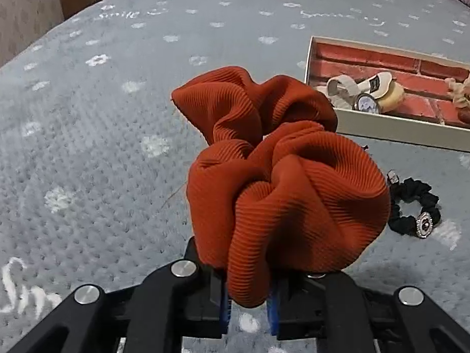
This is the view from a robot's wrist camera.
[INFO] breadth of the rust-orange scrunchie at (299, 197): 5.1 cm
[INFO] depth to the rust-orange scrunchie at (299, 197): 7.6 cm
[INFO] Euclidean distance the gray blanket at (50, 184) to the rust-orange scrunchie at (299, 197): 30.7 cm
